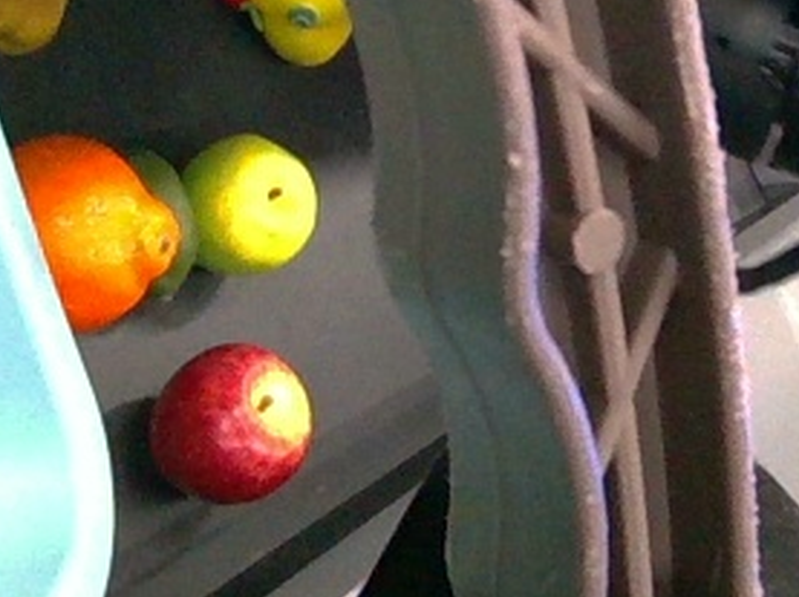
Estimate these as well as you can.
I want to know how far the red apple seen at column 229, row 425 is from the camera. 552mm from the camera.
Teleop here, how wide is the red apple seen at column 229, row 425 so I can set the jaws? Roughly 77mm.
